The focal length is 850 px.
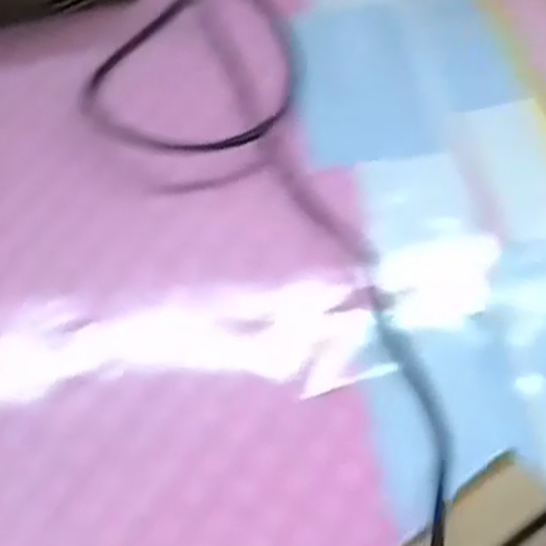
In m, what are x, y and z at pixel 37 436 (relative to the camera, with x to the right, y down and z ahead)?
(-0.104, 0.072, 0.375)

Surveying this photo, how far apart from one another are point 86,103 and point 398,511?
0.851 feet

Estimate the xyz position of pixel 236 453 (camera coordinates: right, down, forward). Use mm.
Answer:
(-16, 78, 376)

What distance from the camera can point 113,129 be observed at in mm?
447

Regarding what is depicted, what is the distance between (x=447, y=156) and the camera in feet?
1.488

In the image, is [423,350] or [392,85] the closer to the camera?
[423,350]

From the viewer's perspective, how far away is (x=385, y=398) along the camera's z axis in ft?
1.281

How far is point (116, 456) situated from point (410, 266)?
16.9 cm

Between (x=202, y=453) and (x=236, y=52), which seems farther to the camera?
(x=236, y=52)

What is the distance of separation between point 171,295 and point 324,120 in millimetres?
129

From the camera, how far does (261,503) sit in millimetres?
368

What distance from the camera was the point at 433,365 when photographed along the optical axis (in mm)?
398

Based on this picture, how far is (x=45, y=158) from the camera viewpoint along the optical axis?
44.1 cm

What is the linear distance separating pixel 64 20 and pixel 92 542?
0.964 ft

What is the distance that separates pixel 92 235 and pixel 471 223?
191mm

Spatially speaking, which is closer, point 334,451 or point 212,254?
point 334,451

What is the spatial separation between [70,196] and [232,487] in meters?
0.168

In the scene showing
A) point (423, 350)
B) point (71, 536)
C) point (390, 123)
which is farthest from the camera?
point (390, 123)

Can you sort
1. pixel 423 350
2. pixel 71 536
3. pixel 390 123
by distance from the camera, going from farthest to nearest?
pixel 390 123
pixel 423 350
pixel 71 536

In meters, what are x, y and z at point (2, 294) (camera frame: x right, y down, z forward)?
(-0.132, 0.011, 0.408)

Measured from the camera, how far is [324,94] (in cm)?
46.2

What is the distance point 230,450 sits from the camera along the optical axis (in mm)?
377

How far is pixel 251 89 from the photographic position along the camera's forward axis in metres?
0.462
